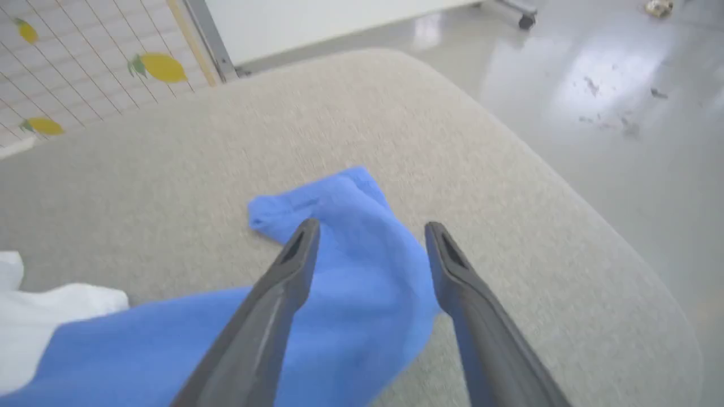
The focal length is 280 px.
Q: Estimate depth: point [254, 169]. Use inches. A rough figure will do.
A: 11 in
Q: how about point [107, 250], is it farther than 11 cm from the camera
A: yes
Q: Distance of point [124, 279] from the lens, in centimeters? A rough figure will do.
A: 20 cm
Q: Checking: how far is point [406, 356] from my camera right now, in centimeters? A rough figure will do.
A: 16 cm
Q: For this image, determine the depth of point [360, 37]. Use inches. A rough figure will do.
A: 41 in
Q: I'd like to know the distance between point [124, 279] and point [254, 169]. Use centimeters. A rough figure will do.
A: 13 cm
